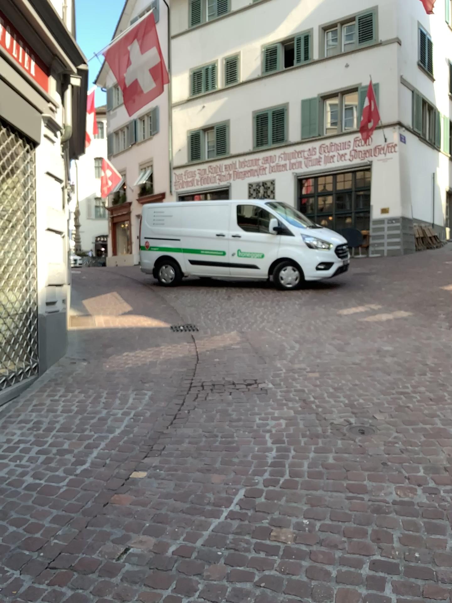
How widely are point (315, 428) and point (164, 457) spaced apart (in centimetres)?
100

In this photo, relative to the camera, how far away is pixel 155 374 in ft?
15.4

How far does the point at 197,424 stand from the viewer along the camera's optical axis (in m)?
3.53

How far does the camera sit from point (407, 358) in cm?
481

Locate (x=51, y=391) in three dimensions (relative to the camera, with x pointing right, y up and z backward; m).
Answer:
(-1.46, -0.76, -4.20)

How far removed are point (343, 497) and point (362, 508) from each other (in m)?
0.13

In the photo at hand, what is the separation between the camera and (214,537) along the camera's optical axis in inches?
88.4

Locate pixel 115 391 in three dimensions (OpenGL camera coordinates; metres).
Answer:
(-0.94, -0.76, -4.24)

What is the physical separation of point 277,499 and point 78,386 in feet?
7.87

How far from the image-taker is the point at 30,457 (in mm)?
3100

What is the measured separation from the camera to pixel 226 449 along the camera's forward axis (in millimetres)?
3090

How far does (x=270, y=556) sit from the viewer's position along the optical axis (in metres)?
2.09

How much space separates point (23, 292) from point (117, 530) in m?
2.78

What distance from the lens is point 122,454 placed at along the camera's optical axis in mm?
3111

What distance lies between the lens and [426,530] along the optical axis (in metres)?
2.18

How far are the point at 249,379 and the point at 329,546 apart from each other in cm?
240

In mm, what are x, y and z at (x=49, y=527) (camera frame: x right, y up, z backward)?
(-849, -1089, -2418)
